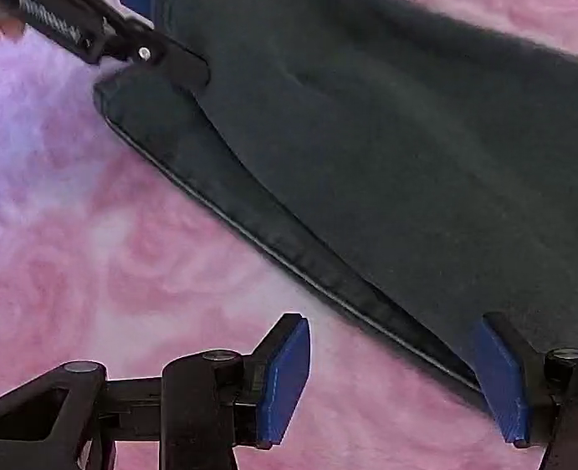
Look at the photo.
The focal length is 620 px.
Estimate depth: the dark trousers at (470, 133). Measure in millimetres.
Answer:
273mm
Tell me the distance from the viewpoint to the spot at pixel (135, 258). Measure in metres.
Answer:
0.302m
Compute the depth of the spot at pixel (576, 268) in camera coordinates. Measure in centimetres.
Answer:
22.5cm
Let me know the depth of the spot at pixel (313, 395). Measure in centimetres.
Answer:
24.1cm
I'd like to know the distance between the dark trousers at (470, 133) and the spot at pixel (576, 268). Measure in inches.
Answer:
3.3in
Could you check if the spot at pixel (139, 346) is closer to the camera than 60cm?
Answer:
Yes
